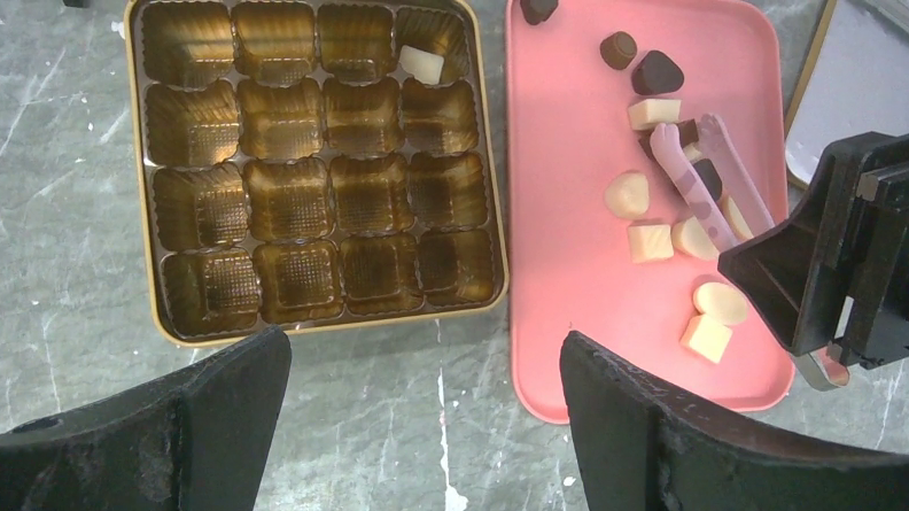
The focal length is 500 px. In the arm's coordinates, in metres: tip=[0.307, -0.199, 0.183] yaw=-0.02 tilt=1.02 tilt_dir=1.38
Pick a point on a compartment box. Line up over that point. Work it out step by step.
Compartment box: at (315, 172)
Going straight down, the gripper lands at: (362, 333)
Offset right in the picture ~ -0.033 m
Offset up in the picture ~ 0.093 m
Picture right, in the arm's axes = (cos(yaw), sin(yaw)) = (cos(-0.02), sin(-0.02)) = (1.000, -0.020)
Picture up, in the arm's axes = (-sin(yaw), cos(yaw)) = (0.020, 1.000)
Move = offset right * picture right + offset up * picture up = -0.033 * (1.000, -0.020) + 0.093 * (0.020, 1.000) = (-0.031, 0.094) m
Target = tip + move = (0.307, -0.199) + (-0.031, 0.094) = (0.276, -0.105) m
Length of the move = sqrt((-0.031)**2 + 0.094**2) = 0.099 m
Lined up before moving (within 0.02 m)? 0.099 >= 0.02, so no
